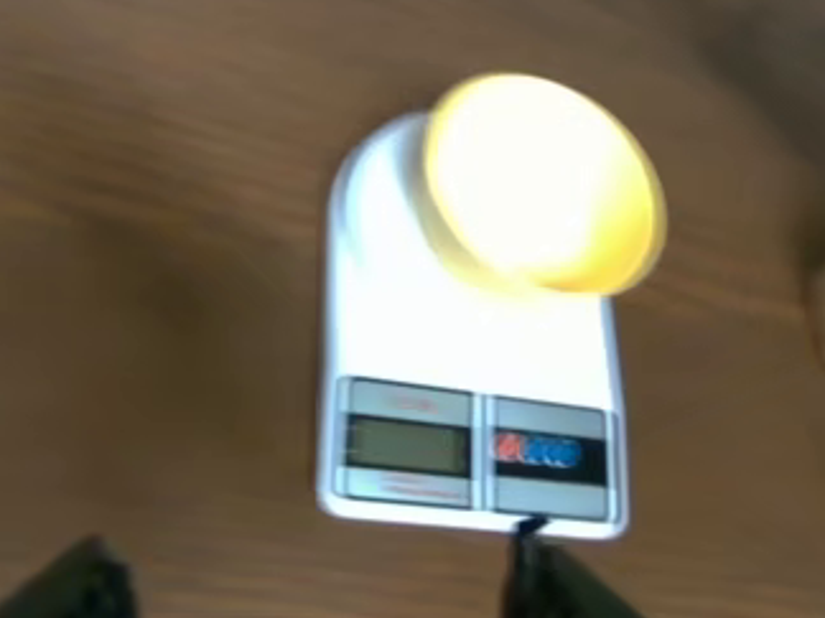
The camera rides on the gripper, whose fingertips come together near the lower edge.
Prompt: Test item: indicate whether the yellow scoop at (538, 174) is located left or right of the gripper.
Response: right

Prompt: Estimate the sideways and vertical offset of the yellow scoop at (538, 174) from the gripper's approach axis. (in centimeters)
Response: 11.1 right; 5.7 down

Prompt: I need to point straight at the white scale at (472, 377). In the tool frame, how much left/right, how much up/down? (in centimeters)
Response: 7.2 right; 13.6 down

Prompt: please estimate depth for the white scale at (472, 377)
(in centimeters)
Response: 39.6

